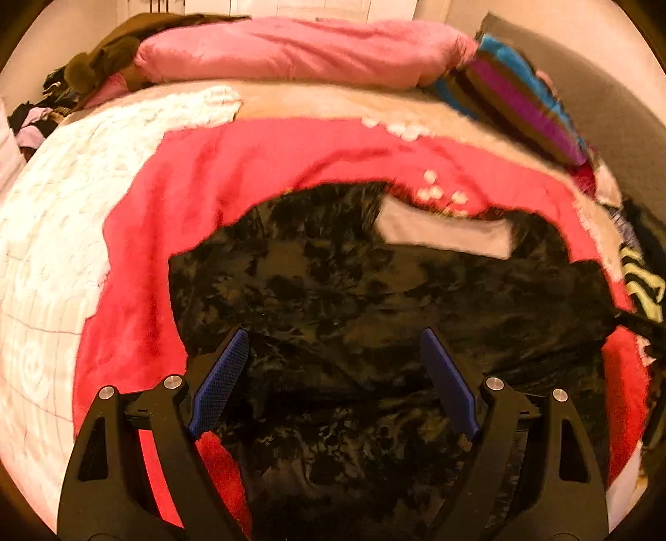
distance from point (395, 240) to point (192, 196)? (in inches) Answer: 7.6 in.
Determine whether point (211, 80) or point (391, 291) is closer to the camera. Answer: Point (391, 291).
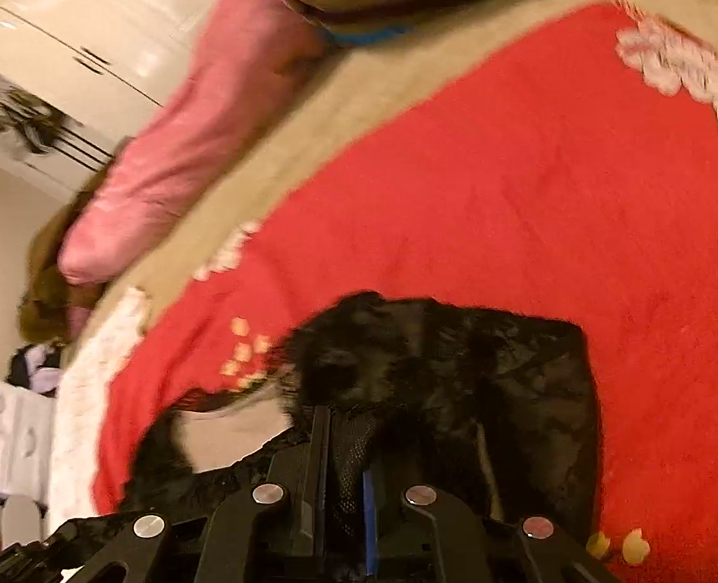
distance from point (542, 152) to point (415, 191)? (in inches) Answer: 4.1 in.
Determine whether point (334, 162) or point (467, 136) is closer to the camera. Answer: Point (467, 136).
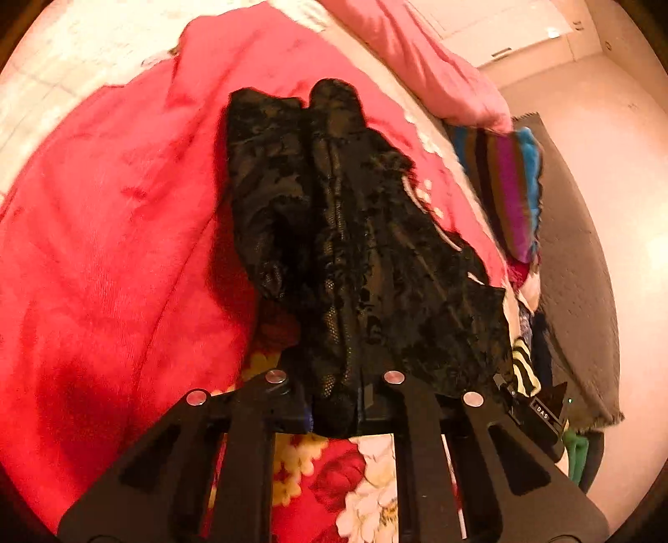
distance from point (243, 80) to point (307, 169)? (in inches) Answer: 4.4 in.
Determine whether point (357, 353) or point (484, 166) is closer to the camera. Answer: Point (357, 353).
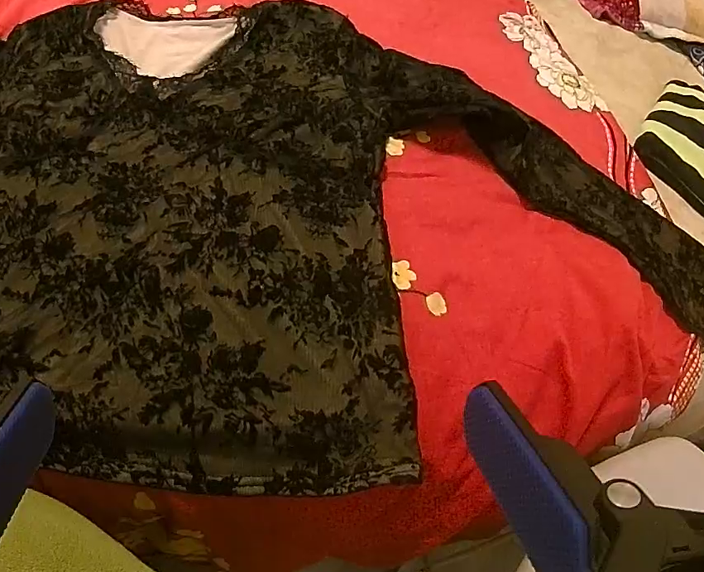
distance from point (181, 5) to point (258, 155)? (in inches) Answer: 12.1 in.
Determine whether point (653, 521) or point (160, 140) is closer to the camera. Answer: Point (653, 521).
